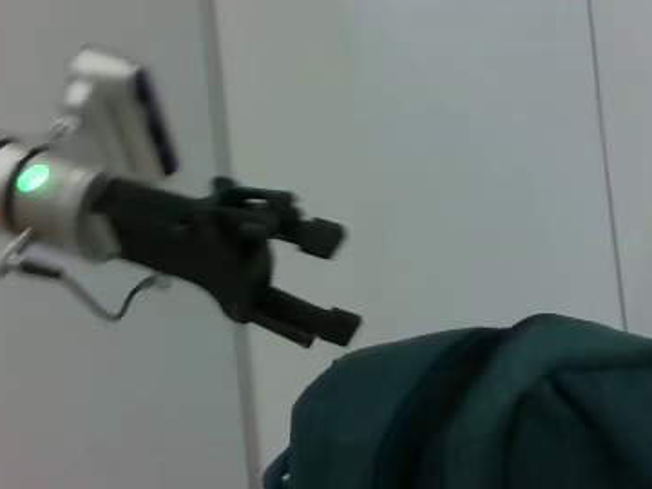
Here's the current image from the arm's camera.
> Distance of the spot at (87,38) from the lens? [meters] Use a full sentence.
In camera coordinates, the spot at (87,38) has a depth of 1.511 m.
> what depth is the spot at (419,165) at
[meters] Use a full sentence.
The depth of the spot at (419,165) is 1.046 m.
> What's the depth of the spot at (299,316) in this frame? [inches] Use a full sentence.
Relative to the camera, the spot at (299,316) sits at a depth of 25.0 in.
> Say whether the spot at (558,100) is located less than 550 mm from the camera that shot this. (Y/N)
N
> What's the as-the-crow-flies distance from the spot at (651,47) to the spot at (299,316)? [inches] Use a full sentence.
The direct distance between the spot at (651,47) and the spot at (299,316) works out to 12.8 in.
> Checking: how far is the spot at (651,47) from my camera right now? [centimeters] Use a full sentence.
Measured from the camera, the spot at (651,47) is 76.2 cm away.
